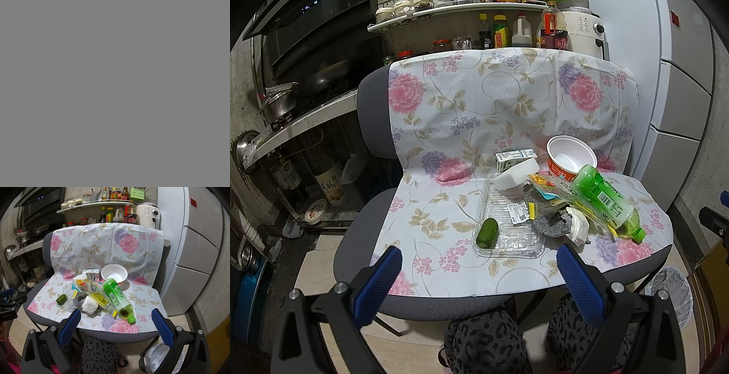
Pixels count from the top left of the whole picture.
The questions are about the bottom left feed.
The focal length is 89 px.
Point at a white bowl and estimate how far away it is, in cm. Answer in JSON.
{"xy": [114, 274], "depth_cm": 56.6}
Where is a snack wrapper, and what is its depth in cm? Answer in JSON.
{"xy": [92, 290], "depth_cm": 35.3}
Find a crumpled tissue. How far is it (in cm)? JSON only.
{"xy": [90, 305], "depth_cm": 32.0}
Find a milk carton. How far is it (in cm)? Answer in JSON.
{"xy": [92, 274], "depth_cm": 53.1}
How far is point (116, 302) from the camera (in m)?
0.35
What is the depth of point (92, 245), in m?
0.47
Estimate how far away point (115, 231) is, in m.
0.45
